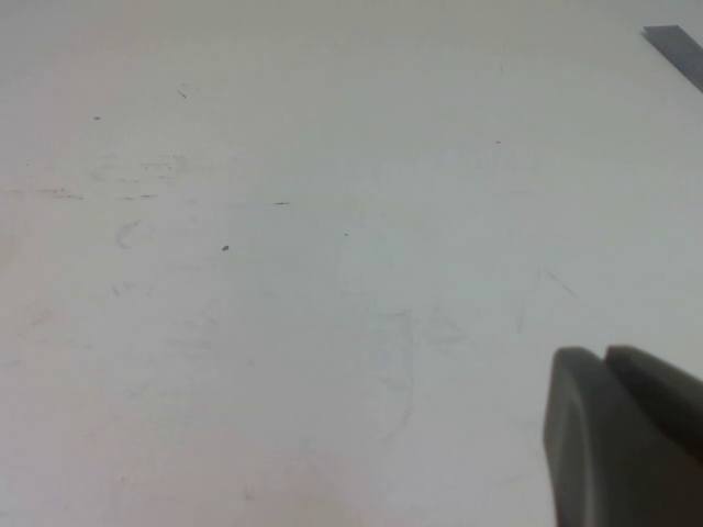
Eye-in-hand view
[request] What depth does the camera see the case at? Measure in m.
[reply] I can't find the case in this picture.
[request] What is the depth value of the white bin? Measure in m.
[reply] The camera can't see the white bin from here.
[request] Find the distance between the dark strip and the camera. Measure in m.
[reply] About 0.568 meters.
